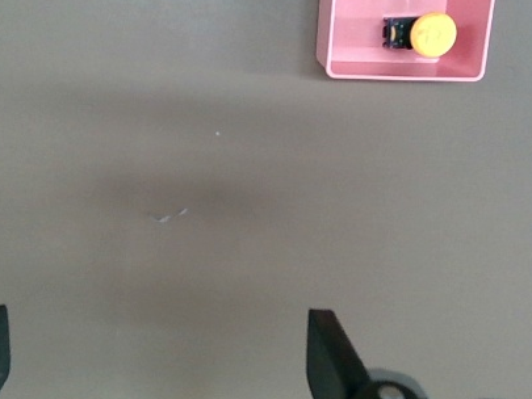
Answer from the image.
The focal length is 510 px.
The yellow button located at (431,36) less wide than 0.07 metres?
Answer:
yes
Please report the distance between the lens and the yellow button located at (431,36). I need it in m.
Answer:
about 0.432 metres
